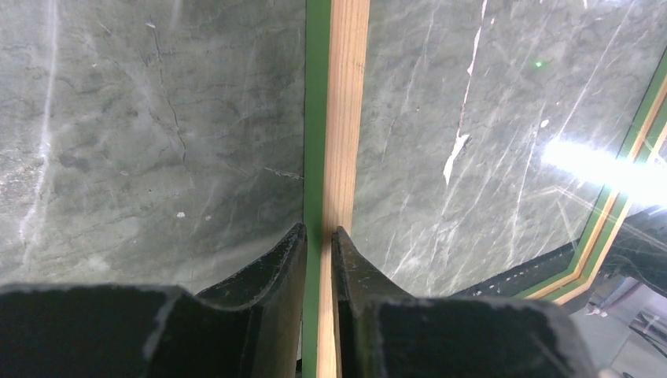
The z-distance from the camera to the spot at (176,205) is 13.3 centimeters.
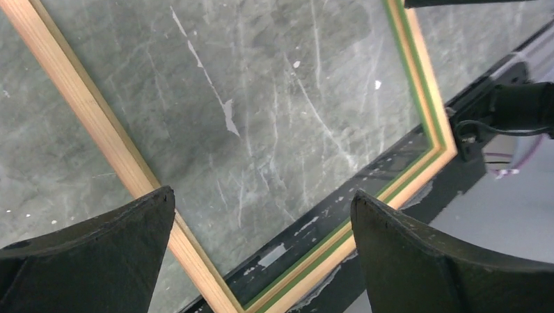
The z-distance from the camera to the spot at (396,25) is 33.4 centimeters.
